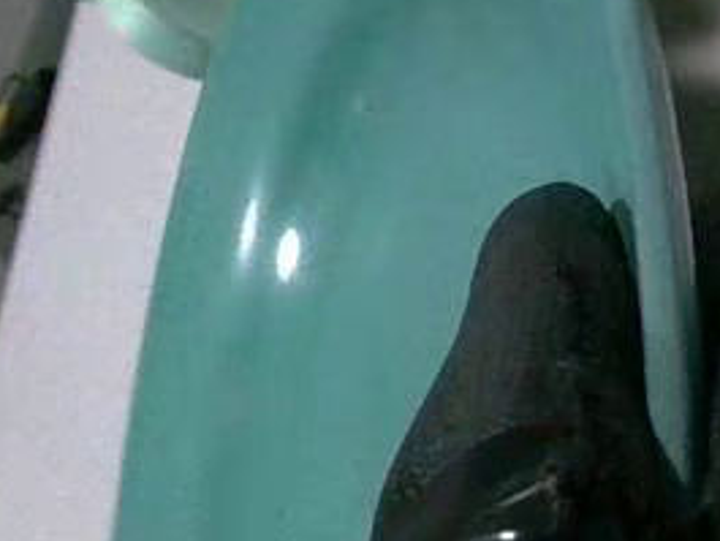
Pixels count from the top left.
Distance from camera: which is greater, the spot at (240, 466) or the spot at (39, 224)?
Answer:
The spot at (39, 224)
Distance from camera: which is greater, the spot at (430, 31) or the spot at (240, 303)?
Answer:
The spot at (240, 303)
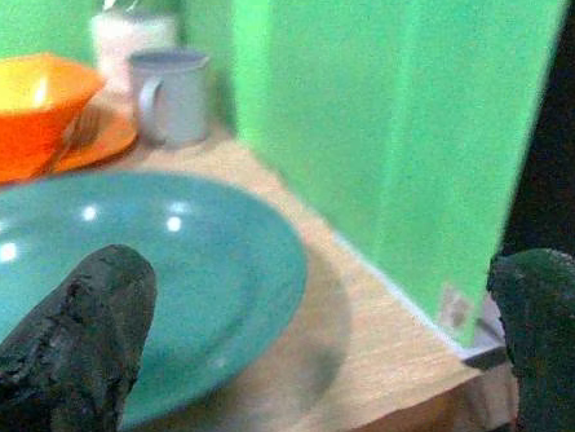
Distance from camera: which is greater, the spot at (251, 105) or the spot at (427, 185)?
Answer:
The spot at (251, 105)
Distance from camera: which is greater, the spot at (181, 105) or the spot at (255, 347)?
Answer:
The spot at (181, 105)
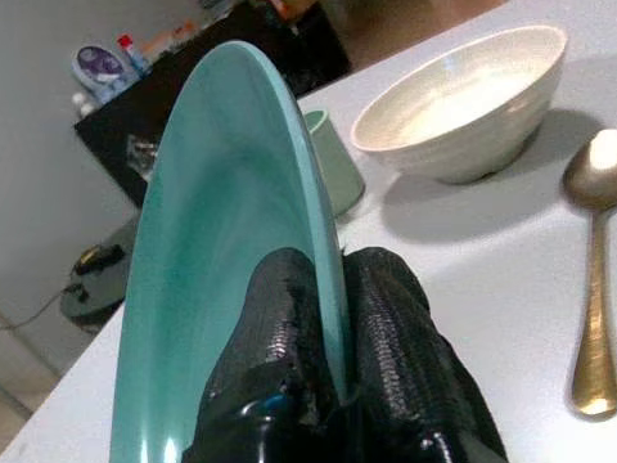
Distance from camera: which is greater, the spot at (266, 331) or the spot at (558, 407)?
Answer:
The spot at (558, 407)
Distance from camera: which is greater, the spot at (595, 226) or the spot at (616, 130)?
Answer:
The spot at (616, 130)
